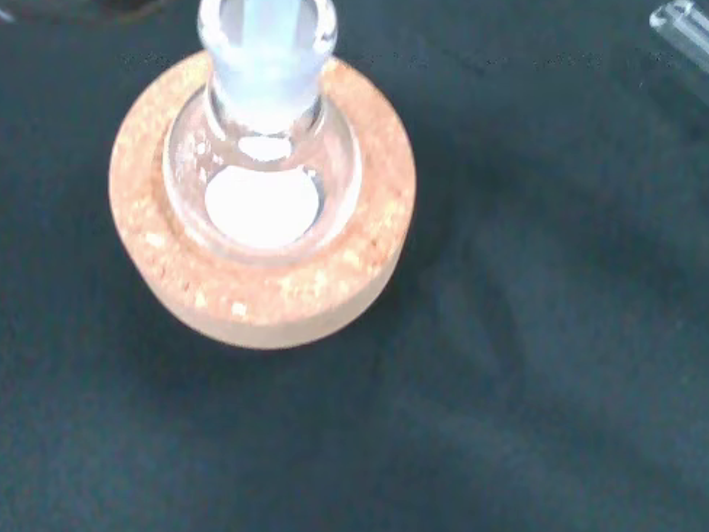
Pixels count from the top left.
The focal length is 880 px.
Q1. Any idea how far pixel [196, 506] is from pixel [365, 505] (m)? Round it. Just the number.
A1. 0.04

Q2. What's the z-distance of pixel [77, 61] from the camera (m)? Round it. Just the number.
A2. 0.27

Q3. Give me the direct distance from pixel [163, 10] to the flask @ [265, 172]. [m] Round it. Just the number. If something is missing from the image, reply "can't see it".
A3. 0.09

